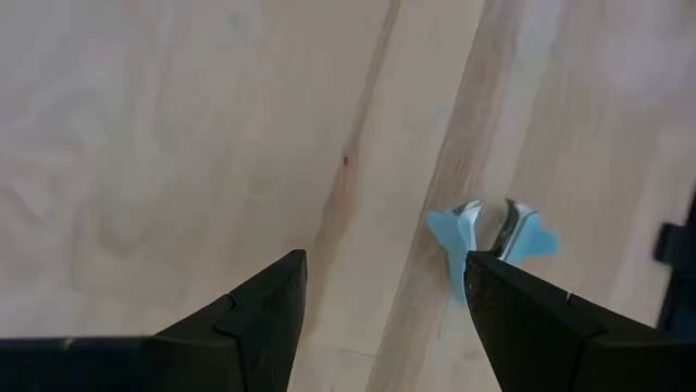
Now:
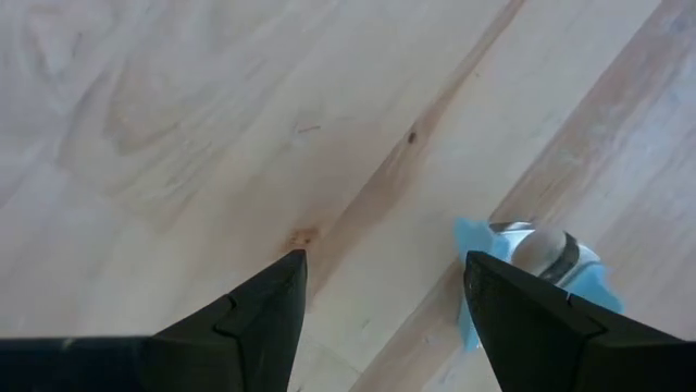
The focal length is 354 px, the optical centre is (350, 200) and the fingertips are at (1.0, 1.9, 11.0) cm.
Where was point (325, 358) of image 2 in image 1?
[344, 356]
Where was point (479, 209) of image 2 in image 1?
[417, 195]
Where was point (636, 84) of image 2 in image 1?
[491, 63]
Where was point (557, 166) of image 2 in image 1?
[459, 142]
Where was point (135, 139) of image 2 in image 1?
[126, 241]
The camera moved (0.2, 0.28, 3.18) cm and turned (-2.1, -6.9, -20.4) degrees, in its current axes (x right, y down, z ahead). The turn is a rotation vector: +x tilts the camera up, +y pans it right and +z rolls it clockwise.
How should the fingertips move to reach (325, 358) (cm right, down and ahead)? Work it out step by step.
In image 1: (344, 356)
Lens distortion: small
Corrected for the turn = (344, 356) rotated by (2.1, 6.9, 20.4) degrees = (335, 336)
Shift in y = 336 - 358 = -22 px
Pixels from centre = 336 - 200 = 136 px
Depth = (focal length * move down - pixels from centre * move ahead) / shift = (354 * 0.28 - 136 * 3.18) / (-22) = (99.12 - 432.48) / (-22) = -333.36 / (-22) = 15.2 cm
Right of the camera = (x - centre x) * depth / focal length = (325 - 350) * 15.2 / 354 = -1.1 cm
Down from the camera = (y - centre y) * depth / focal length = (358 - 200) * 15.2 / 354 = 6.8 cm
From the fingertips = (right, down, depth) - fingertips = (-1.1, 6.8, 15.2) - (1.0, 1.9, 11.0) = (-2.1, 4.9, 4.2) cm
Between the fingers? no
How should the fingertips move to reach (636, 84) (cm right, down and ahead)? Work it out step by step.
In image 1: (491, 63)
Lens distortion: small
Corrected for the turn = (491, 63) rotated by (2.1, 6.9, 20.4) degrees = (590, 109)
Shift in x = 590 - 636 = -46 px
Pixels from centre = 590 - 350 = 240 px
Depth = (focal length * move right - pixels from centre * move ahead) / shift = (354 * 0.2 - 240 * 3.18) / (-46) = (70.8 - 763.2) / (-46) = -692.4 / (-46) = 15.1 cm
Right of the camera: about 12.4 cm
Down from the camera: about -5.0 cm
From the fingertips = (right, down, depth) - fingertips = (12.4, -5.0, 15.1) - (1.0, 1.9, 11.0) = (11.4, -6.9, 4.1) cm
Between the fingers? no
